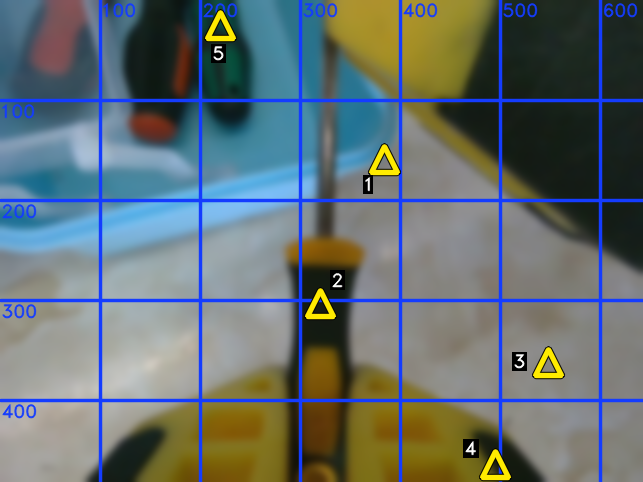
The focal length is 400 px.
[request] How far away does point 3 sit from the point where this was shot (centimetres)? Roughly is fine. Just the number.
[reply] 23
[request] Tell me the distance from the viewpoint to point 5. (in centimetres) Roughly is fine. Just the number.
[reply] 19
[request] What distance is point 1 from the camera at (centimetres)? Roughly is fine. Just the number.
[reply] 23
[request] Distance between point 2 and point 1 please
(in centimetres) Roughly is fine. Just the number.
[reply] 17
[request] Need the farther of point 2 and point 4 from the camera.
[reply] point 2
